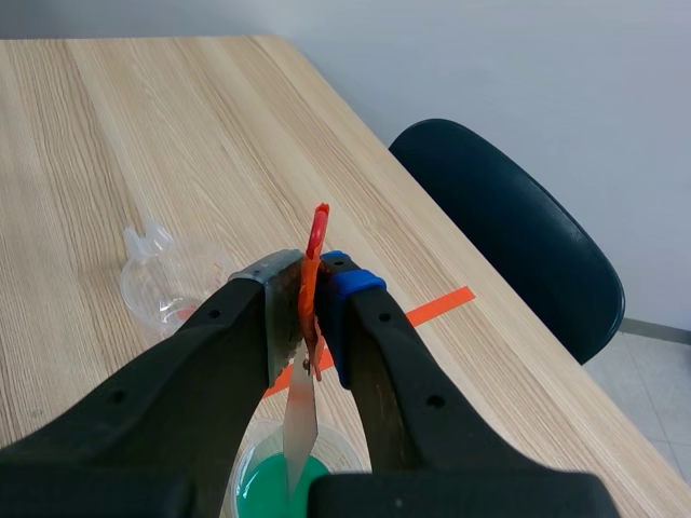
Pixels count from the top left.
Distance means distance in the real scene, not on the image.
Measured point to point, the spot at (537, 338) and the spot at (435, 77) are 23.8 inches apart.
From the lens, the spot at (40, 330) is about 15.4 inches away.
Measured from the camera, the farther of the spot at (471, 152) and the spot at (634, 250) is the spot at (634, 250).
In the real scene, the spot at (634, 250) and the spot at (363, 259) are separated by 43.0 inches, point to point.
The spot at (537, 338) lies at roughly 21.1 inches from the camera.
